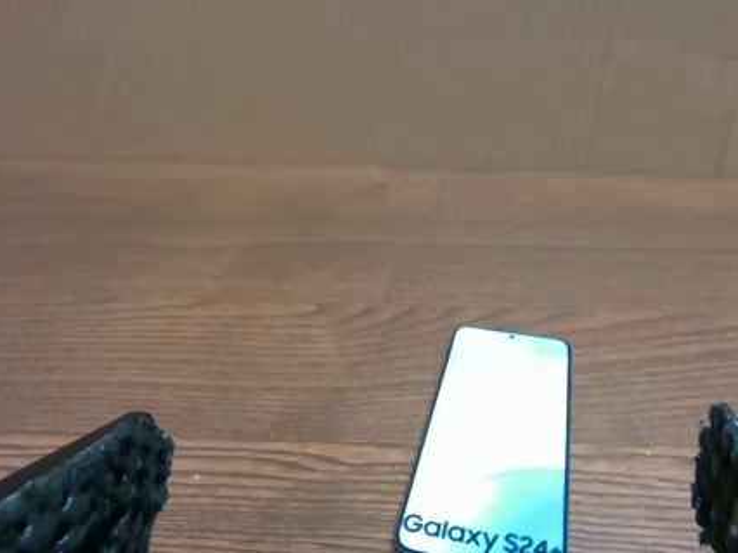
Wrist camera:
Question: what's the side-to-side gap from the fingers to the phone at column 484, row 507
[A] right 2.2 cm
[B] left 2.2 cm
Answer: [A] right 2.2 cm

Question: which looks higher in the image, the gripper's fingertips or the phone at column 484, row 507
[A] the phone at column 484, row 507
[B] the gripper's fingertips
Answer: [B] the gripper's fingertips

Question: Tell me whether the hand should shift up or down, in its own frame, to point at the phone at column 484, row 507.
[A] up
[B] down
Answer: [B] down

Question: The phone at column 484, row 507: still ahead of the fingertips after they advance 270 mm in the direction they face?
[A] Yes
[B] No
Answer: [B] No

